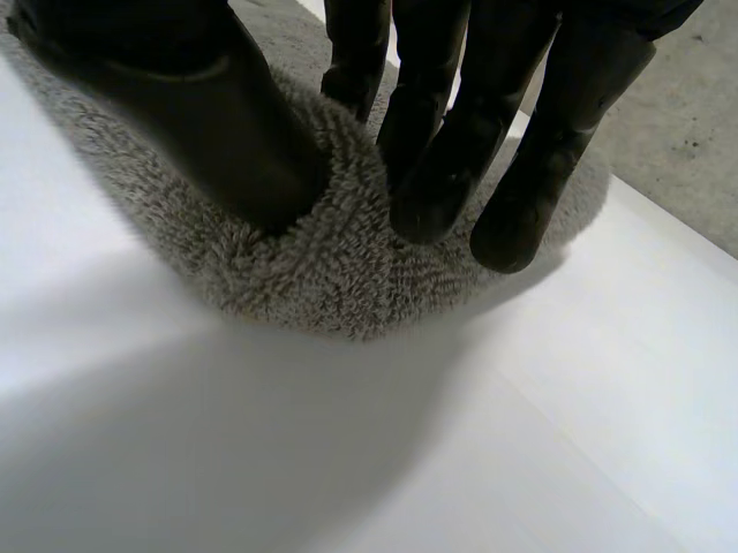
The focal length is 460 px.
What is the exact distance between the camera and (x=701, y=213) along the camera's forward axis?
54.9 centimetres

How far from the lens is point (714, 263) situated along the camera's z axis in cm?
47.1

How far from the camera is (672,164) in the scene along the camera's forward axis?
0.56 metres

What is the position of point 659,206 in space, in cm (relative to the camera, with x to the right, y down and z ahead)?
(37.1, -8.3, 56.8)

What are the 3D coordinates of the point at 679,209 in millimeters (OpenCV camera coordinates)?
(393, -79, 561)

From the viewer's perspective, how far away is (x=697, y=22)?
1.685 feet

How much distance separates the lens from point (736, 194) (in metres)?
0.53

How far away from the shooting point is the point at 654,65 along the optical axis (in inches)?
21.48

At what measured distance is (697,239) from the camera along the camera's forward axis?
0.53 meters

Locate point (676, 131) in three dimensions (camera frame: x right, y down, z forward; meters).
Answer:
(0.379, -0.171, 0.547)

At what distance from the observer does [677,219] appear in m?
0.56

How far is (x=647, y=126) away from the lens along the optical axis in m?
0.56
